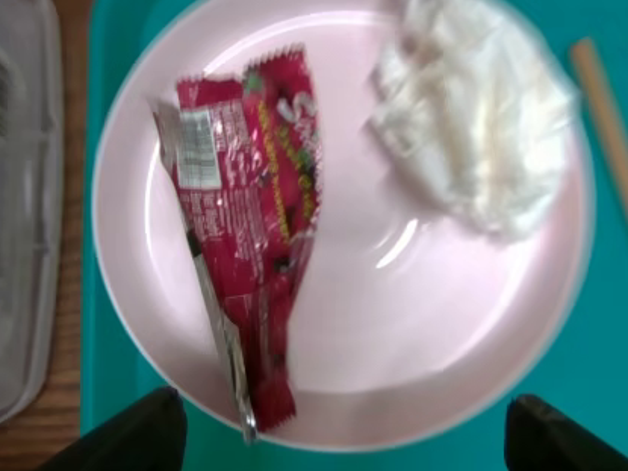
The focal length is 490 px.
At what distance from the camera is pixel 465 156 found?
17.3 cm

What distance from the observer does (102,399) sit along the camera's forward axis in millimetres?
193

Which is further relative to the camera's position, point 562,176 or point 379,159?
point 379,159

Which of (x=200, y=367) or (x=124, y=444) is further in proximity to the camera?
(x=200, y=367)

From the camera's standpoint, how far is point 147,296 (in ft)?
0.625

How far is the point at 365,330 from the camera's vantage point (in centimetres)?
19.2

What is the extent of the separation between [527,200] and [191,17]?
0.144m

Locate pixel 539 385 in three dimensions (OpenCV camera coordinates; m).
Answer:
(0.091, 0.060, 0.191)

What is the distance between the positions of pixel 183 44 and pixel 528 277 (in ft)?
0.517

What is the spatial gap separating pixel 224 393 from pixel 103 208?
8.1cm

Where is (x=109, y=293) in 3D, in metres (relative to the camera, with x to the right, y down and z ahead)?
(-0.074, 0.021, 0.183)

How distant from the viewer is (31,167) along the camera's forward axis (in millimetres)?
199

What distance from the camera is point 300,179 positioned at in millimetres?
188

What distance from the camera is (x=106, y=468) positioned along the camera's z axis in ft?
0.222

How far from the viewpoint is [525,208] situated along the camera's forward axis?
181 millimetres

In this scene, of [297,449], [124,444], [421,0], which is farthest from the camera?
[297,449]

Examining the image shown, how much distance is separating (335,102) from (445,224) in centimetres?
6.6

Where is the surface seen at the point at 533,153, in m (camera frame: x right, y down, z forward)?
(0.082, -0.031, 0.179)

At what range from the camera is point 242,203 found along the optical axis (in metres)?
0.183

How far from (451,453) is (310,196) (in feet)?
0.381

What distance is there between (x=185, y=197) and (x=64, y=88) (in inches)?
3.15

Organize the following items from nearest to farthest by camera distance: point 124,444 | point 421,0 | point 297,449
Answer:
1. point 124,444
2. point 421,0
3. point 297,449

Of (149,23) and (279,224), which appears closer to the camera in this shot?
(279,224)
